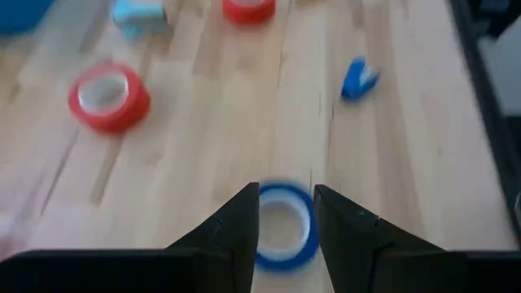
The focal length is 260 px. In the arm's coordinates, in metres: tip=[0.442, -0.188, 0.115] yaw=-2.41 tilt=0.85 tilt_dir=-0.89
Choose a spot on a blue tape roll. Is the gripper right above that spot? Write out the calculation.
Blue tape roll: pixel (284, 230)
Spot straight below the gripper: (270, 237)
Gap right in the image ≈ 0.010 m
Gap up in the image ≈ 0.005 m
Image right, in the arm's axes = (cos(yaw), sin(yaw)) = (cos(-2.41), sin(-2.41)) = (-0.744, -0.668)
Image up, in the arm's axes = (-sin(yaw), cos(yaw)) = (0.668, -0.744)
Move = gap right · image right + gap up · image up = 0.010 · (-0.744, -0.668) + 0.005 · (0.668, -0.744) = (-0.004, -0.010) m
New position = tip + move = (0.442, -0.188) + (-0.004, -0.010) = (0.438, -0.198) m
Length of the move = √((-0.004)² + (-0.010)²) = 0.011 m
Lined up (within 0.02 m)? 0.011 < 0.02, so yes
